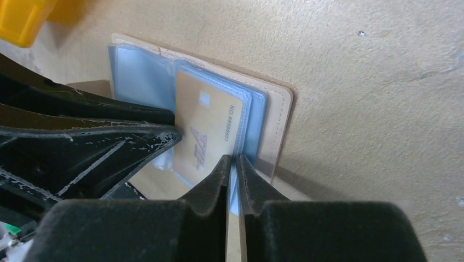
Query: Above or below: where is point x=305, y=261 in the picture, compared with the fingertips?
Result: below
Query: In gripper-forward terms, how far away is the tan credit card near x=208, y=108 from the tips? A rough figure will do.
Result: 3 centimeters
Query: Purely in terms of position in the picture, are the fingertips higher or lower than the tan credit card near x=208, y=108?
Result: lower
